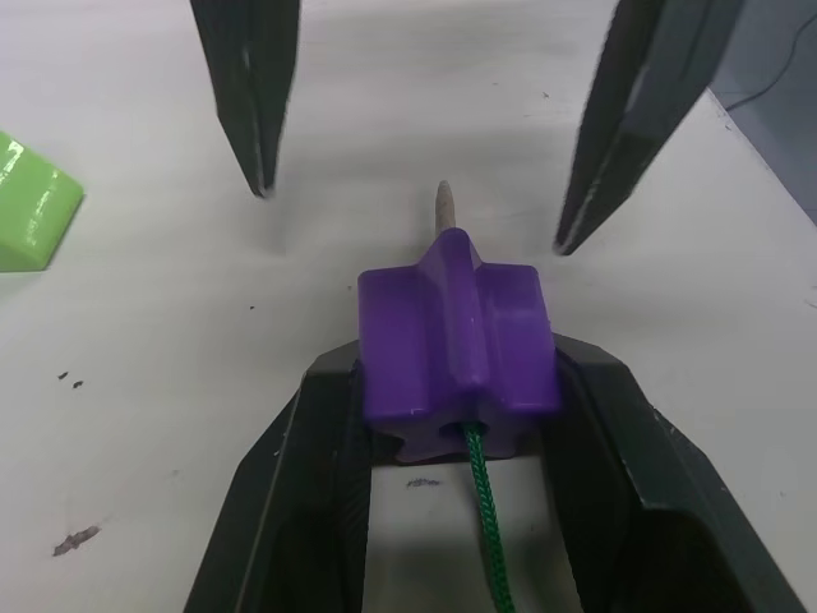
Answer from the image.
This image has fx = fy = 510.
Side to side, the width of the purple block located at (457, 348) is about 3.1 cm.
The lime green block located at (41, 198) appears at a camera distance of 12.9 cm.
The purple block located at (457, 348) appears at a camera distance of 7.2 cm.
